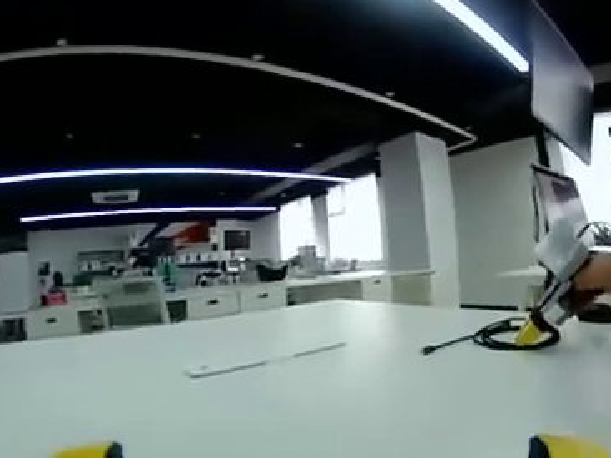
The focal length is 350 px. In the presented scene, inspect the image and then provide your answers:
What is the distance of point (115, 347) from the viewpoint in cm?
69.1

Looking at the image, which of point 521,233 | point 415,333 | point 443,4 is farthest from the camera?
point 521,233

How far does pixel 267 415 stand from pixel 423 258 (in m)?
4.36

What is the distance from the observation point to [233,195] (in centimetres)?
641.1

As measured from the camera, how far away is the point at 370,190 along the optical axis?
5.94 m

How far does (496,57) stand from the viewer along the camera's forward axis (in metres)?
2.92

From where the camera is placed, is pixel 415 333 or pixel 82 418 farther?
pixel 415 333

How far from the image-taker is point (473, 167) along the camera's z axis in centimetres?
514.1

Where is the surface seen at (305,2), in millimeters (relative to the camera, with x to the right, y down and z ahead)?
(-22, -1785, 2330)

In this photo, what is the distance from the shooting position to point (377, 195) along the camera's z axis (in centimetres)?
581.4

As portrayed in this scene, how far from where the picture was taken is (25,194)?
462.5cm

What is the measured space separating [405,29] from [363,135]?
228.9 cm

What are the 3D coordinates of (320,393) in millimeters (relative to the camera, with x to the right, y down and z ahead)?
(17, 197, 388)

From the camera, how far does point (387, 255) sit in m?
4.97

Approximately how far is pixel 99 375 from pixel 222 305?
6.623 feet

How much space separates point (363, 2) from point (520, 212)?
3.69 m

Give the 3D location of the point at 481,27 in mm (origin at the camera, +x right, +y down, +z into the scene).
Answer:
(1280, -1588, 2095)

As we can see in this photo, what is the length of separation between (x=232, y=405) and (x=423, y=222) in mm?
4374

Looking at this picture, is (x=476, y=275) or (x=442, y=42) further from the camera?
(x=476, y=275)

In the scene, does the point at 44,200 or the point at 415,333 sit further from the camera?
the point at 44,200

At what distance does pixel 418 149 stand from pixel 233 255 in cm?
338.8

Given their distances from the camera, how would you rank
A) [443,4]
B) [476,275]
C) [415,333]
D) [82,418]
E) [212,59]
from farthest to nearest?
[476,275]
[212,59]
[443,4]
[415,333]
[82,418]

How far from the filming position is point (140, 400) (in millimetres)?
380
